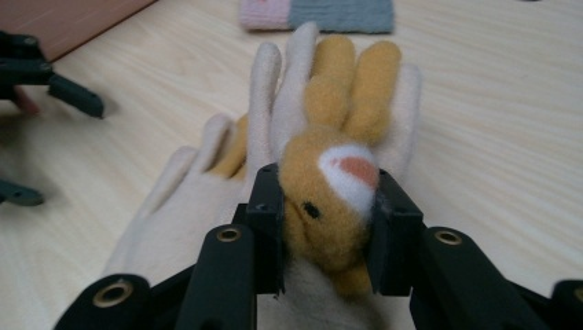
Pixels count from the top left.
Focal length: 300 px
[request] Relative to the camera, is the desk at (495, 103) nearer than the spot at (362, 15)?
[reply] Yes
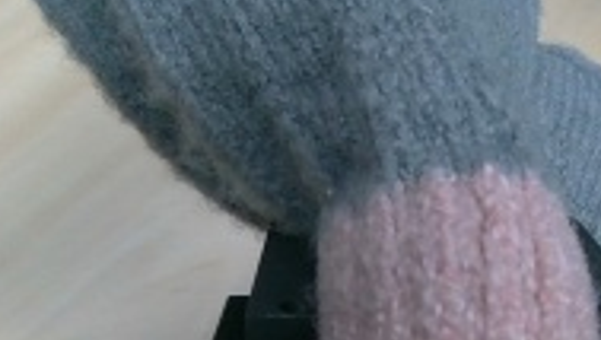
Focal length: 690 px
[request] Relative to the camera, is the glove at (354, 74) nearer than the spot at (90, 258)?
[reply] Yes
